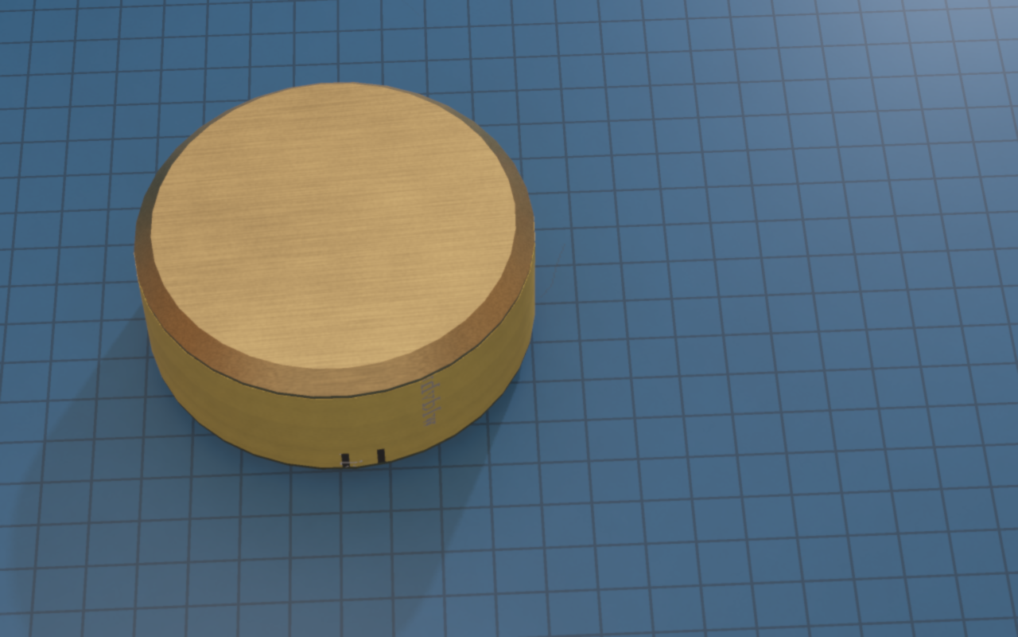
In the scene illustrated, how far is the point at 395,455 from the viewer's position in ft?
1.796

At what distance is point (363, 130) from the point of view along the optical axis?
0.563 m

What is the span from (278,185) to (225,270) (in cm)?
2.5

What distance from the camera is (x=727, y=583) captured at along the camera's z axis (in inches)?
21.10

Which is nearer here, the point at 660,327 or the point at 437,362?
the point at 437,362

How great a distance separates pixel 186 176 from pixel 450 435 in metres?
0.079

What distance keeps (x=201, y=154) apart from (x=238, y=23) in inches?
3.12

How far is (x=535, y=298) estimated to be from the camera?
22.83 inches

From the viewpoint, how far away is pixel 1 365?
570 millimetres

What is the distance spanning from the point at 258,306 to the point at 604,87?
0.122 meters

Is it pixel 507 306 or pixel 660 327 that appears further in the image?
pixel 660 327

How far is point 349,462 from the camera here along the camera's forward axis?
0.546m

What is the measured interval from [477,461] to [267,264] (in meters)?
0.062

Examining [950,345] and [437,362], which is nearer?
[437,362]

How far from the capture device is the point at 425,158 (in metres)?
0.559

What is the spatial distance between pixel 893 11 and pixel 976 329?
0.096 meters

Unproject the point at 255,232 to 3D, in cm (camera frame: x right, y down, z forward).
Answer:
(-5.3, -1.8, 54.7)

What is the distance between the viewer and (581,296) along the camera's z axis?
580 mm

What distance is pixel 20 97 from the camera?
2.022 feet

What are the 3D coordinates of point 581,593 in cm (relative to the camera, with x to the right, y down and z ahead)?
(1.5, 5.6, 53.5)

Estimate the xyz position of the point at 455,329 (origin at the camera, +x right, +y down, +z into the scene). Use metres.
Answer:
(-0.011, 0.002, 0.532)
